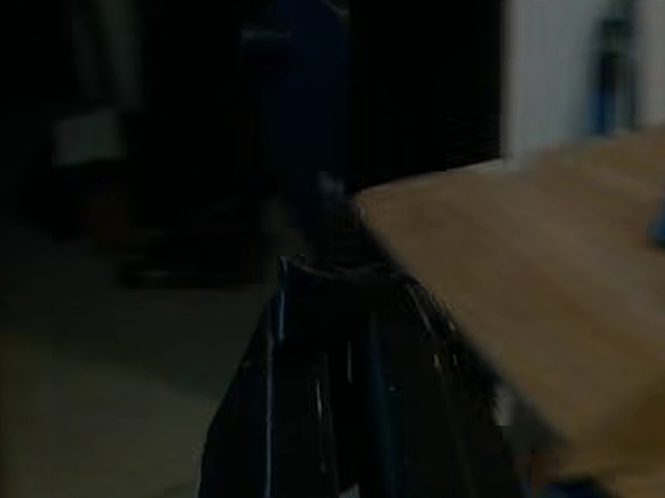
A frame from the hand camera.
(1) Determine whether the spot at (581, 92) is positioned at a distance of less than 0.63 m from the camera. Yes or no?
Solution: No.
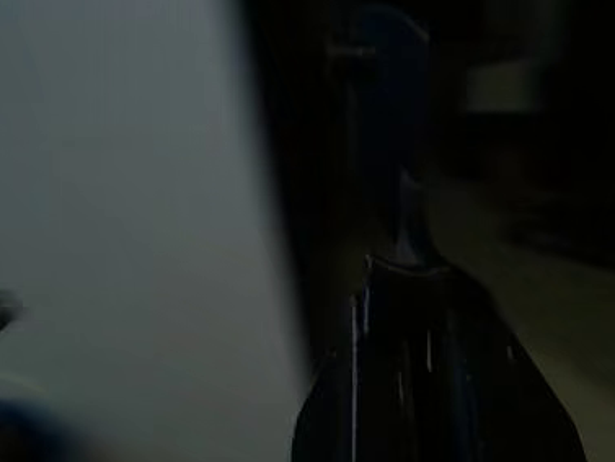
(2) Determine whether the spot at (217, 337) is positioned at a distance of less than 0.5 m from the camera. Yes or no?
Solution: No.
